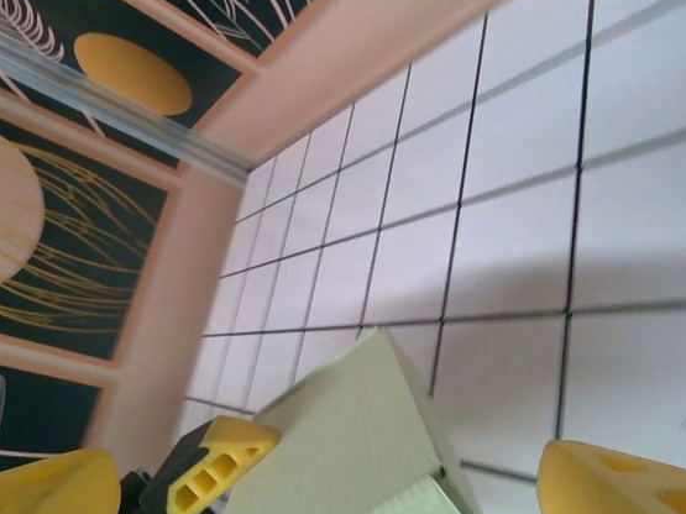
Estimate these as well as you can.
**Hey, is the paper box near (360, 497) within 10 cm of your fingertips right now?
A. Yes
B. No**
A. Yes

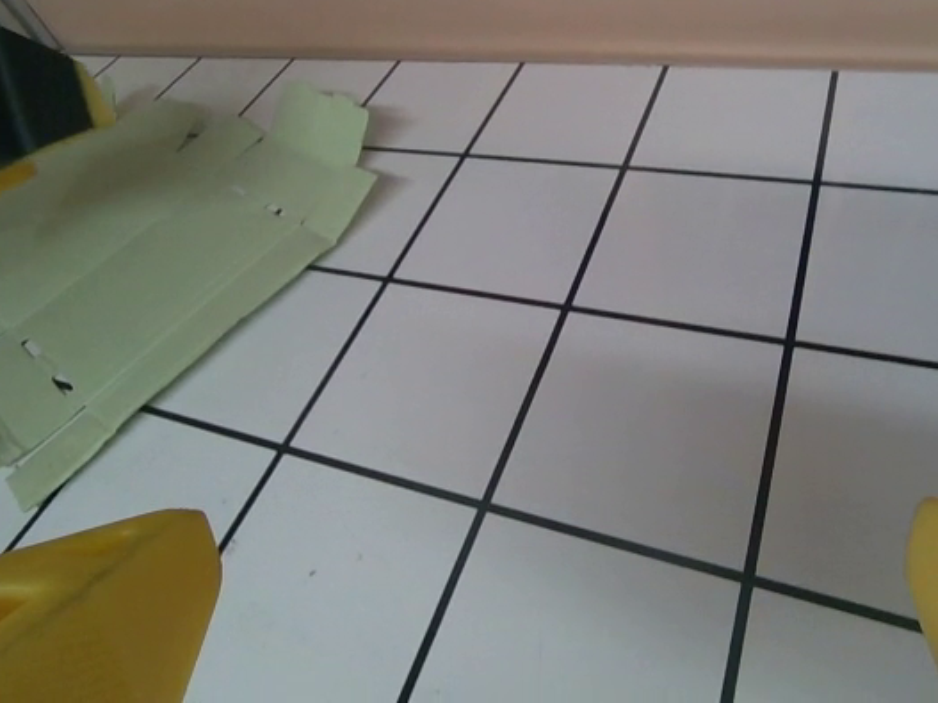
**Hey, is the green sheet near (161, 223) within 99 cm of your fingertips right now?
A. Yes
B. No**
A. Yes

